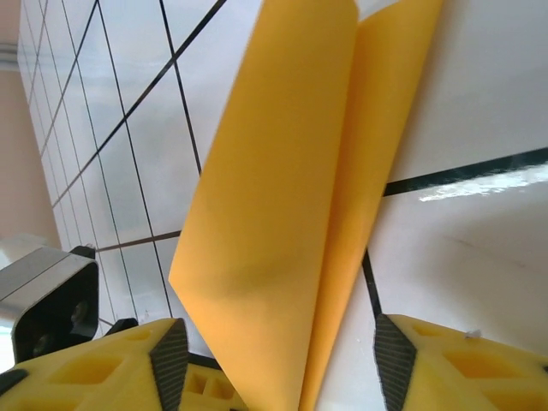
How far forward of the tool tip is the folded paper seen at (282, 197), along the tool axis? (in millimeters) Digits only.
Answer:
23
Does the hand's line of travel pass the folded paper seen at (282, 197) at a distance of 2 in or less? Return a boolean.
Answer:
True
